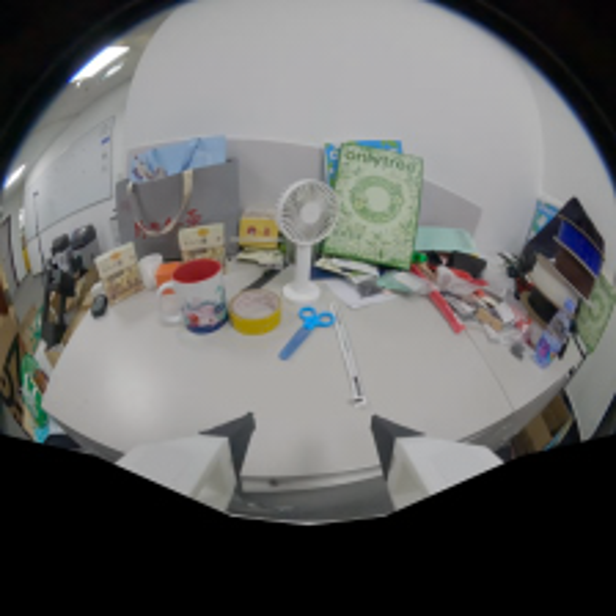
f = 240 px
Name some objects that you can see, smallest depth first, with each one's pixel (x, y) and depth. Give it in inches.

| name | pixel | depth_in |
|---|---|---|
| white pen | [358, 397] | 10.8 |
| white mug | [199, 287] | 12.0 |
| white handheld fan | [306, 210] | 13.9 |
| beige desk calendar | [119, 273] | 14.9 |
| blue scissors | [309, 317] | 15.5 |
| yellow tape roll | [257, 312] | 15.9 |
| white mug | [147, 265] | 16.3 |
| gray paper gift bag | [152, 215] | 16.5 |
| beige desk calendar | [204, 240] | 17.5 |
| green book | [378, 193] | 19.3 |
| yellow box | [251, 224] | 20.6 |

